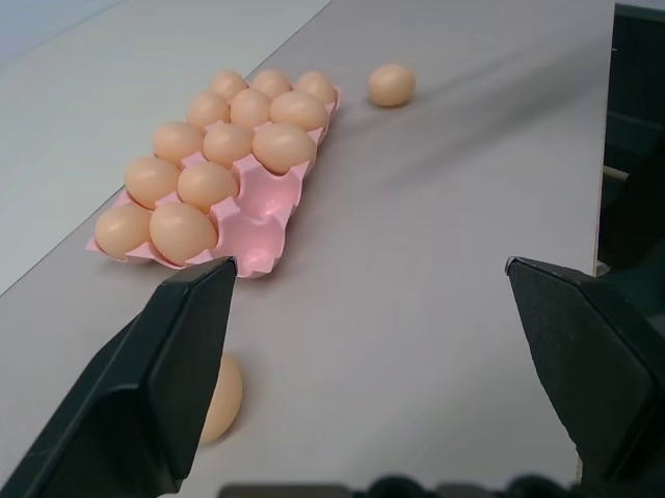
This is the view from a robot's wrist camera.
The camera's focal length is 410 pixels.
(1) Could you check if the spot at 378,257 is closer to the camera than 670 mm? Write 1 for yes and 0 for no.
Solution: 1
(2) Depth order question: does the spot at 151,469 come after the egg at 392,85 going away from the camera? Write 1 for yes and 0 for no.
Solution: 0
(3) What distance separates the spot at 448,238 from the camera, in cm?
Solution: around 28.3 cm
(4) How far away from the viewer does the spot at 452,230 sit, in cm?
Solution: around 28.8 cm
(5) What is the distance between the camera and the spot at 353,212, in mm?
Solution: around 313 mm
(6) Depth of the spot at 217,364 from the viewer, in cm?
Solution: around 8.8 cm
